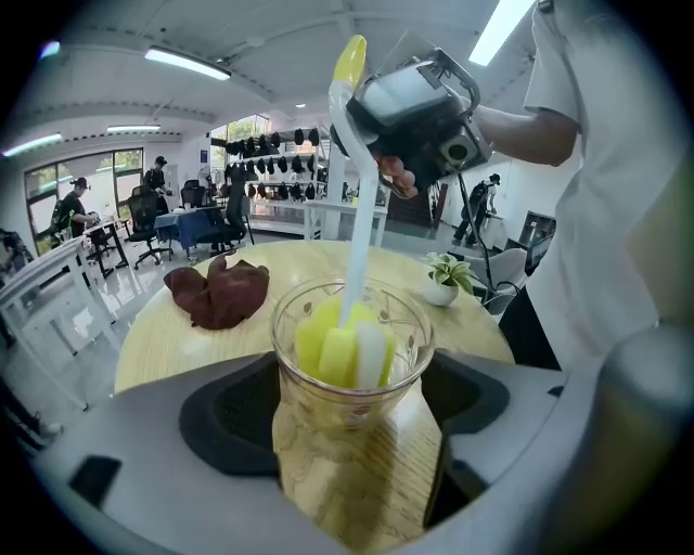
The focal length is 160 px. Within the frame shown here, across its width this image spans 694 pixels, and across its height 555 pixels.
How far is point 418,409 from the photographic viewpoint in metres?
0.107

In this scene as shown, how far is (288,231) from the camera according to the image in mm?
2860

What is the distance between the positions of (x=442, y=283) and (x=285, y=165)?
9.765ft

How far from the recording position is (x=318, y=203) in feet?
4.830

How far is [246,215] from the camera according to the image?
6.775ft

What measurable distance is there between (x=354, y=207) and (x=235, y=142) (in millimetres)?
2969

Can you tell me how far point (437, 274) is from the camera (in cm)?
21.6

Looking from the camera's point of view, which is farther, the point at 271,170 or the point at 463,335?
the point at 271,170

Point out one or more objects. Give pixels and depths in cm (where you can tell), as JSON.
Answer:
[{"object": "clear glass cup", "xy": [349, 370]}, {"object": "small potted plant", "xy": [441, 279], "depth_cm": 21.0}]

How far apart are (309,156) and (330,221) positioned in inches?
46.29

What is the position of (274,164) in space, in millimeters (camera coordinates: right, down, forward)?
(-1243, -1856, 2329)

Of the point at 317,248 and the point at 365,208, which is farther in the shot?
the point at 317,248

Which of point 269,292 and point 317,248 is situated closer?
point 269,292

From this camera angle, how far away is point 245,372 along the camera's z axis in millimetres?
63

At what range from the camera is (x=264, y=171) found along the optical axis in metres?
2.425

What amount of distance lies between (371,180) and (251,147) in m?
3.562

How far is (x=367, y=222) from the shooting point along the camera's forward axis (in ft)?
0.270

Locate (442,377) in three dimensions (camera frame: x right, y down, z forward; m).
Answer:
(0.050, 0.056, 0.071)
